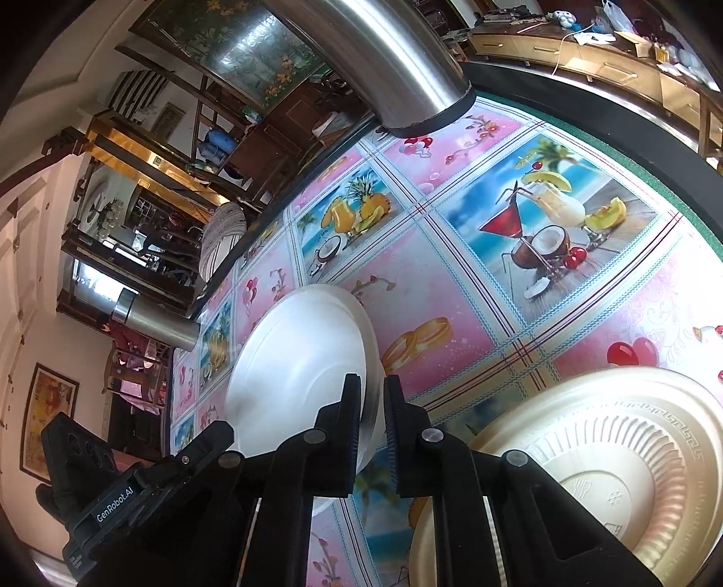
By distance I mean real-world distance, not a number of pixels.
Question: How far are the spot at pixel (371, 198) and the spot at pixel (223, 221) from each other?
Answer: 155.1 centimetres

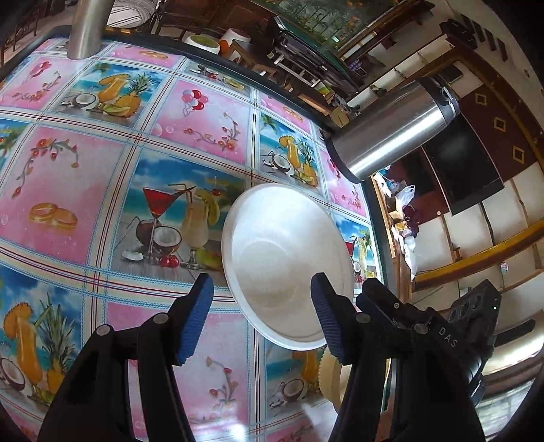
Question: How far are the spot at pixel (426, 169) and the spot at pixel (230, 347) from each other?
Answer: 244.5 centimetres

